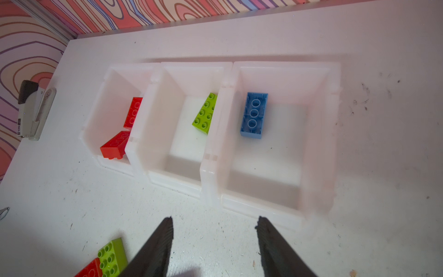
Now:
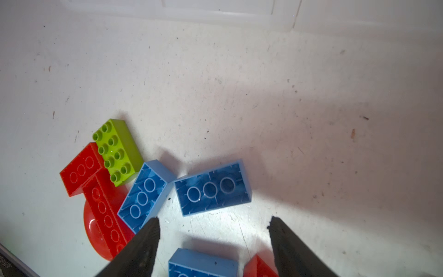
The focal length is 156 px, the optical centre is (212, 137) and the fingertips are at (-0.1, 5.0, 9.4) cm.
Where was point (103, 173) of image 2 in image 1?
out of view
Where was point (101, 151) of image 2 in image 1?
[101, 266]
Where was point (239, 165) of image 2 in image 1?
out of view
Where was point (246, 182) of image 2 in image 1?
out of view
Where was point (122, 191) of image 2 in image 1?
out of view
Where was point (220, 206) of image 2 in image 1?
out of view
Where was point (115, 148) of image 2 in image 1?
[111, 264]
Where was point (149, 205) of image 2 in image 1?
out of view
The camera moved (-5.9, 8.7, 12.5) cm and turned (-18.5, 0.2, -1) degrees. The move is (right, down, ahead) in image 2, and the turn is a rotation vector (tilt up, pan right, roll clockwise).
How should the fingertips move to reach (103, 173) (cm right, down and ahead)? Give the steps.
In image 1: out of view, so can't triangulate
Depth by eye ≈ 17.4 cm
Right of the camera ≈ -12.2 cm
Down from the camera ≈ 3.8 cm
Offset = (right, down, depth) - fingertips = (-12.2, 3.8, 17.4) - (-0.1, 5.0, 9.4) = (-12.1, -1.2, 8.0) cm
Would the fingertips close on that exact spot? no
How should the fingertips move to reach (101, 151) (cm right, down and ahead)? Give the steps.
In image 1: (101, 266)
Lens distortion: small, but non-square pixels can throw off triangulation
Depth by eye ≈ 17.2 cm
Right of the camera = (x - centre x) × depth / focal length = (101 - 212) × 17.2 / 156 = -12.2 cm
Down from the camera = (y - centre y) × depth / focal length = (151 - 137) × 17.2 / 156 = 1.5 cm
Offset = (right, down, depth) - fingertips = (-12.2, 1.5, 17.2) - (-0.1, 5.0, 9.4) = (-12.1, -3.5, 7.8) cm
Would the fingertips close on that exact spot? no
